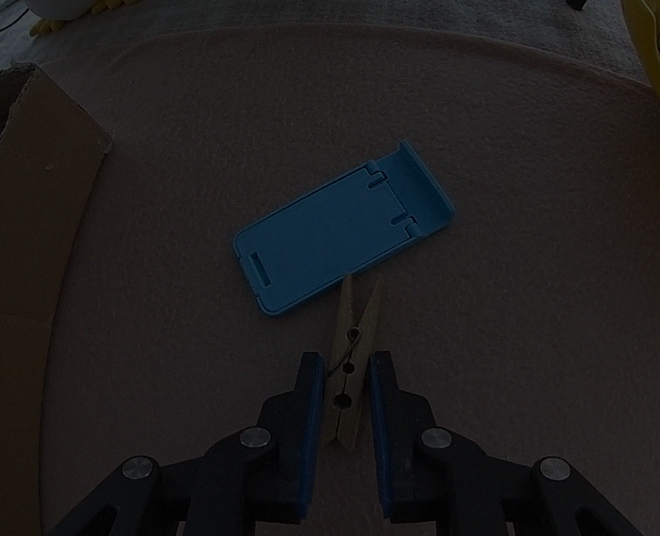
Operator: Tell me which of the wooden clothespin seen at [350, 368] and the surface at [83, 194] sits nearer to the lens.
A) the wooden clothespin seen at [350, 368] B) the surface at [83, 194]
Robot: A
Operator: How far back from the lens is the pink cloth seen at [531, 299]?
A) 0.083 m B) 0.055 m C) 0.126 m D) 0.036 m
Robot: C
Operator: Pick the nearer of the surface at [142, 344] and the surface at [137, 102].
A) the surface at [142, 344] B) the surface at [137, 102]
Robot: A
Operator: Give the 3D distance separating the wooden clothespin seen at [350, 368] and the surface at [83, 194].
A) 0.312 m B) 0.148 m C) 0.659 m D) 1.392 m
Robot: B
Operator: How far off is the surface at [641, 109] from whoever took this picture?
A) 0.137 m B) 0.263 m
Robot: A
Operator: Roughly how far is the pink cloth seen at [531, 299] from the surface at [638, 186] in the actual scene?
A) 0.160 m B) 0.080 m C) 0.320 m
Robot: B
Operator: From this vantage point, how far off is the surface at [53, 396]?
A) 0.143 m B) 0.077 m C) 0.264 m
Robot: A
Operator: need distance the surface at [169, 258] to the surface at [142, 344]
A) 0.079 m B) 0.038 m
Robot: B
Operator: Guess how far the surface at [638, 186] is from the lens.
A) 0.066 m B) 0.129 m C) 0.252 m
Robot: B
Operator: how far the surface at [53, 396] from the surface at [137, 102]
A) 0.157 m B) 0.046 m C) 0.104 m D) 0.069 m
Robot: A
